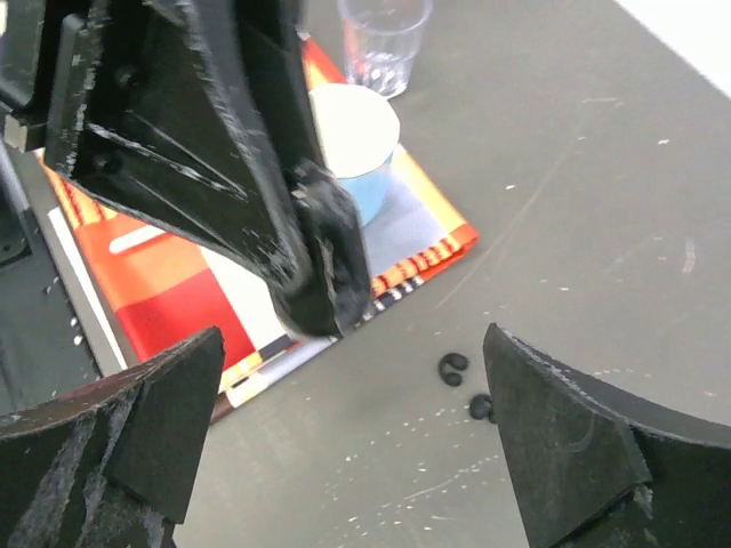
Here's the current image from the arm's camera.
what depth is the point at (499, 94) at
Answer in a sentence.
As far as I can tell, the point at (499, 94) is 48.8 cm from the camera.
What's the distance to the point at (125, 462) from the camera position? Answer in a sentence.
Along the camera's viewing axis, the point at (125, 462) is 8.7 cm out.
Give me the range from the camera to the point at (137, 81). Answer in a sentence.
The range from the camera to the point at (137, 81) is 12.9 cm.
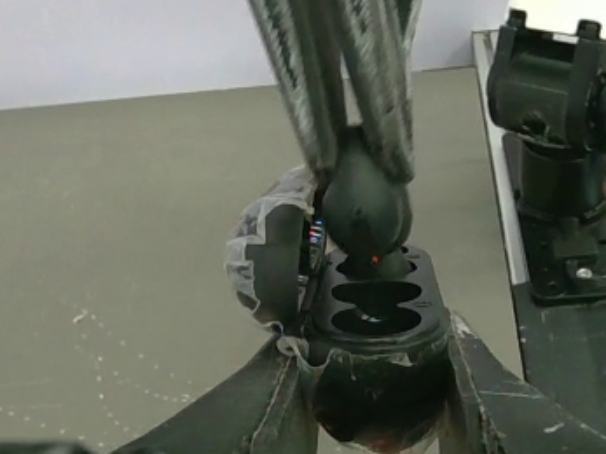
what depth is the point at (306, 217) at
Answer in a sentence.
As far as I can tell, the point at (306, 217) is 11.3 cm from the camera.
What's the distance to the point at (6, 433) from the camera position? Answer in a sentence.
Along the camera's viewing axis, the point at (6, 433) is 44.4 cm out.
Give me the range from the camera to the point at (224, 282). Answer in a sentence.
The range from the camera to the point at (224, 282) is 51.7 cm.
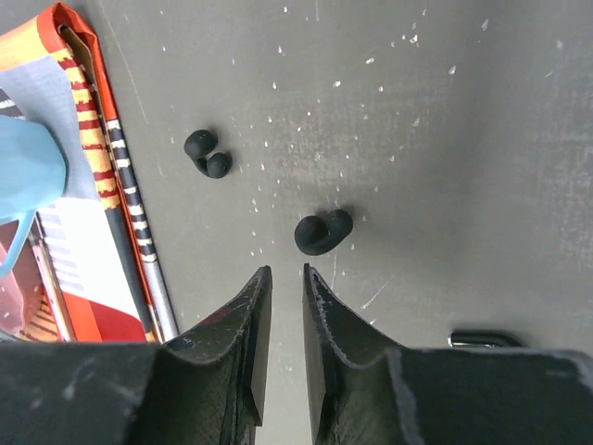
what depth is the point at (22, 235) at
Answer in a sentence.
As far as I can tell, the point at (22, 235) is 25.4 cm from the camera.
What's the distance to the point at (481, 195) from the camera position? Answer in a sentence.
Along the camera's viewing axis, the point at (481, 195) is 13.4 cm out.
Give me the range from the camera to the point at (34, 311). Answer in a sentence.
The range from the camera to the point at (34, 311) is 38.3 cm.
